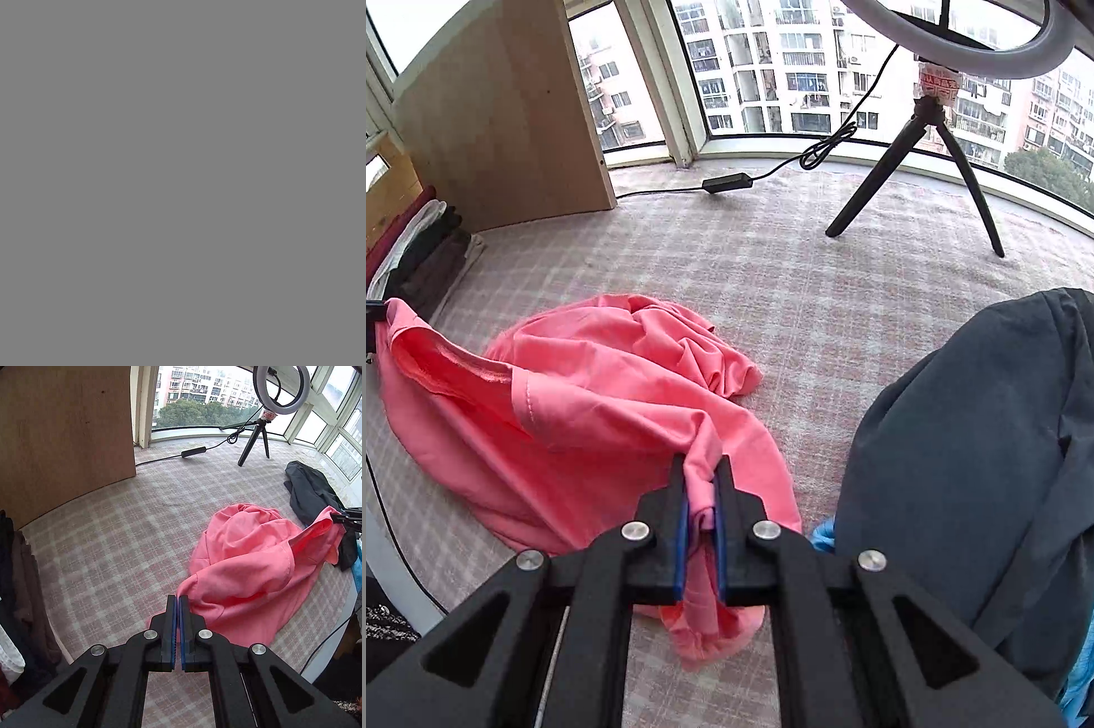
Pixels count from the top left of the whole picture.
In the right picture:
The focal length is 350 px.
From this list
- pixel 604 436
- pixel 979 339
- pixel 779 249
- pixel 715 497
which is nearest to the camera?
pixel 715 497

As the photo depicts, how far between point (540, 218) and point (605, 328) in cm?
38.1

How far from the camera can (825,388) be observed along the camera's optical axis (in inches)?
10.29

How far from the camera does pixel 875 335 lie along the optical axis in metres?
0.277

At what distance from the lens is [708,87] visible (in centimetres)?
40.0

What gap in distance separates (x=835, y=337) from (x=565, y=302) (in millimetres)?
292

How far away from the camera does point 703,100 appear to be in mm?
422

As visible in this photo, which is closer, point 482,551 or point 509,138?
point 482,551

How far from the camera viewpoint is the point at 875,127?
39.0cm

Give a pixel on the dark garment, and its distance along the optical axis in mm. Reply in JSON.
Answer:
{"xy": [981, 449], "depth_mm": 169}

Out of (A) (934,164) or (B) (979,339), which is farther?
(A) (934,164)

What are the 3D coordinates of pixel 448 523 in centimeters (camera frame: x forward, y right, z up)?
(24.1, -29.1, -16.7)

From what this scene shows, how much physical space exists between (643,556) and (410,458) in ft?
1.490

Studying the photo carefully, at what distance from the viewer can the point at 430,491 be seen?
0.861 ft

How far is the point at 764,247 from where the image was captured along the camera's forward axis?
35.0 centimetres

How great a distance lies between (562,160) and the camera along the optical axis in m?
0.396

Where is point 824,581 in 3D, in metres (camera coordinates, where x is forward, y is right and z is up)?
(0.063, 0.022, -0.048)

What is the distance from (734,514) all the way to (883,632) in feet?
0.164
